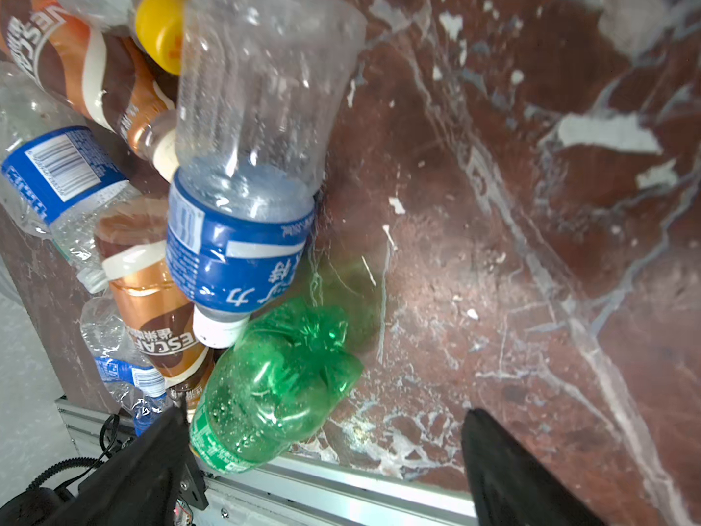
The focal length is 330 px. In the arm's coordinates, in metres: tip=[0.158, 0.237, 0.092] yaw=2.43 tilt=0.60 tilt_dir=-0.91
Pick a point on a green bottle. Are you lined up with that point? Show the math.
Green bottle: pixel (285, 373)
Going straight down, the gripper lands at: (412, 294)
Error right in the image ≈ -0.035 m
Error up in the image ≈ -0.021 m
Image right, in the arm's axes = (cos(yaw), sin(yaw)) = (cos(2.43), sin(2.43)) = (-0.757, 0.653)
Image up, in the arm's axes = (-sin(yaw), cos(yaw)) = (-0.653, -0.757)
Move = error right * image right + error up * image up = -0.035 * (-0.757, 0.653) + (-0.021) * (-0.653, -0.757) = (0.040, -0.007) m
Target = tip + move = (0.158, 0.237) + (0.040, -0.007) = (0.198, 0.230) m
Distance to move = sqrt(0.040^2 + (-0.007)^2) = 0.041 m
Lined up (within 0.02 m)? 0.041 >= 0.02, so no
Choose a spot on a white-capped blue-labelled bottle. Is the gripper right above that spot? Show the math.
White-capped blue-labelled bottle: pixel (272, 44)
Going straight down, the gripper lands at: (412, 294)
Error right in the image ≈ -0.033 m
Error up in the image ≈ 0.095 m
Image right, in the arm's axes = (cos(yaw), sin(yaw)) = (cos(2.43), sin(2.43)) = (-0.757, 0.653)
Image up, in the arm's axes = (-sin(yaw), cos(yaw)) = (-0.653, -0.757)
Move = error right * image right + error up * image up = -0.033 * (-0.757, 0.653) + 0.095 * (-0.653, -0.757) = (-0.037, -0.093) m
Target = tip + move = (0.158, 0.237) + (-0.037, -0.093) = (0.121, 0.144) m
Distance to move = sqrt((-0.037)^2 + (-0.093)^2) = 0.100 m
Lined up (within 0.02 m)? 0.100 >= 0.02, so no
